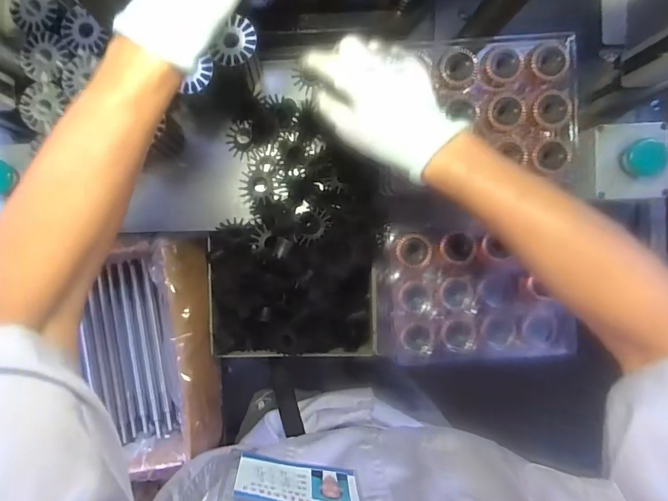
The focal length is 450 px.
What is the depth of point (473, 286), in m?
0.479
